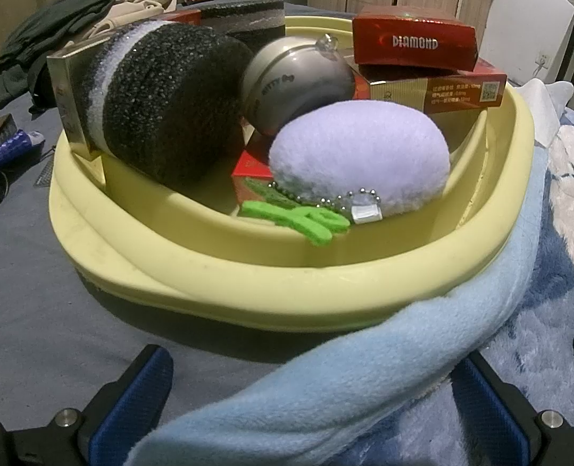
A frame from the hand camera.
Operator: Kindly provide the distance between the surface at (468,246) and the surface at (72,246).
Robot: Somewhere around 12.1 cm.
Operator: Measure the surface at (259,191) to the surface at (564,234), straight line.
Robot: The distance is about 13.5 cm.
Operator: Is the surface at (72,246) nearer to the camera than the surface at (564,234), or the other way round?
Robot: The surface at (72,246) is the nearer one.
